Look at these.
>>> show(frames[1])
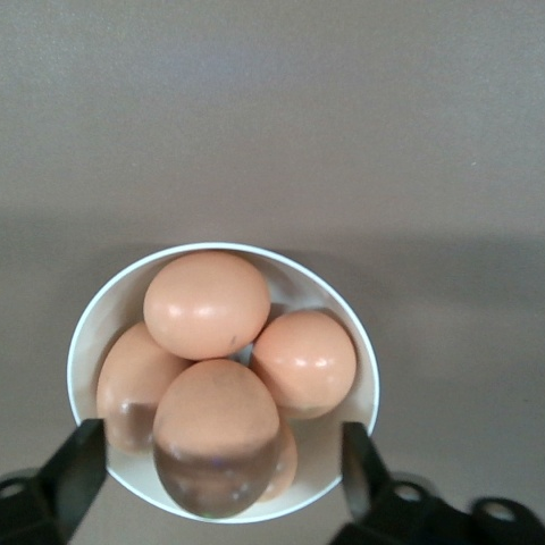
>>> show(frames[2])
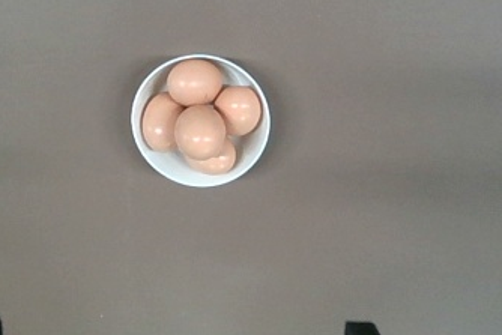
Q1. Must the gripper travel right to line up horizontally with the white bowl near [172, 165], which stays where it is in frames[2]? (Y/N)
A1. N

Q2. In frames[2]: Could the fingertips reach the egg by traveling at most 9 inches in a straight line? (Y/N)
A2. N

